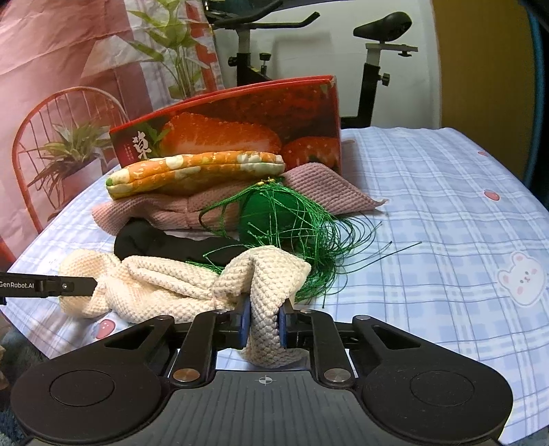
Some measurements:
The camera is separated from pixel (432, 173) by 29.0cm.
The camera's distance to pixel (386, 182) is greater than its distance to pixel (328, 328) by 21.4cm.
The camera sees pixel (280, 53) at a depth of 110.7cm.
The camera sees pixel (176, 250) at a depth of 22.1cm.
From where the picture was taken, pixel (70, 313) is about 19.3cm away.
